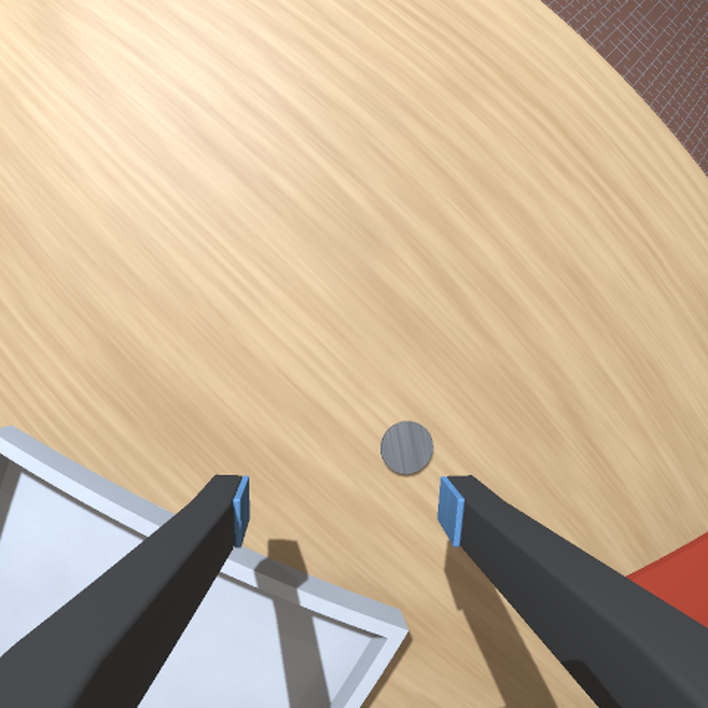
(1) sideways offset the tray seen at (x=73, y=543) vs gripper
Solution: Left 10.0 cm.
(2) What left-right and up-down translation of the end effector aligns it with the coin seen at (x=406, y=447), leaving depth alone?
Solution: Right 2.4 cm / up 0.4 cm.
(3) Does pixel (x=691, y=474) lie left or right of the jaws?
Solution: Right.
